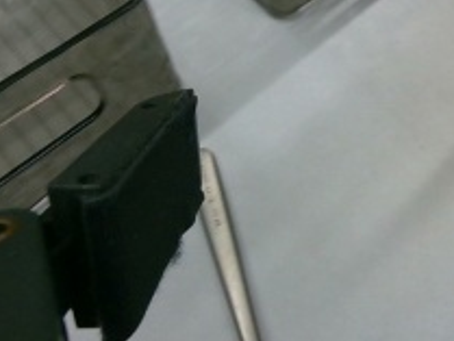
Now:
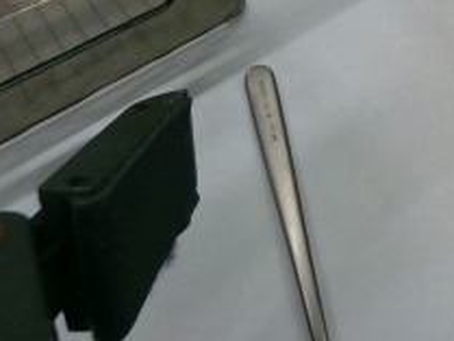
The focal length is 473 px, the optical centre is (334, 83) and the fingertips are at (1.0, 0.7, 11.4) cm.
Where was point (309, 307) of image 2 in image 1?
out of view
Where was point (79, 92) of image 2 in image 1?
[29, 201]
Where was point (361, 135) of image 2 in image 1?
[301, 206]
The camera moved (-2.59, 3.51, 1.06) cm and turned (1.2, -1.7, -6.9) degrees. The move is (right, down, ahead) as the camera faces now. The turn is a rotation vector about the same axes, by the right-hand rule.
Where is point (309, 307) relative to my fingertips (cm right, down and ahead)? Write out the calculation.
Match in image 1: out of view, so can't triangulate
Depth ≈ 16.1 cm
Right of the camera = (x − centre x) × depth / focal length = (309 − 334) × 16.1 / 473 = -0.9 cm
Down from the camera = (y − centre y) × depth / focal length = (307 − 83) × 16.1 / 473 = 7.6 cm
Offset = (right, down, depth) − fingertips = (-0.9, 7.6, 16.1) − (1.0, 0.7, 11.4) = (-1.9, 6.9, 4.7) cm
Between the fingers? no
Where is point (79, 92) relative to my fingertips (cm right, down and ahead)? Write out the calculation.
Match in image 1: (29, 201)
Lens distortion: small
With the camera's turn undone = (29, 201) rotated by (-1.2, 1.7, 6.9) degrees = (35, 173)
Disparity in y = 173 − 92 = 81 px
Pixels from centre = 173 − 83 = 90 px
Depth = (focal length × move down − pixels from centre × move ahead) / disparity = (473 × 3.51 − 90 × 1.06) / 81 = (1660.23 − 95.4) / 81 = 1564.83 / 81 = 19.3 cm
Right of the camera = (x − centre x) × depth / focal length = (79 − 334) × 19.3 / 473 = -10.4 cm
Down from the camera = (y − centre y) × depth / focal length = (92 − 83) × 19.3 / 473 = 0.4 cm
Offset = (right, down, depth) − fingertips = (-10.4, 0.4, 19.3) − (1.0, 0.7, 11.4) = (-11.4, -0.3, 7.9) cm
Between the fingers? no
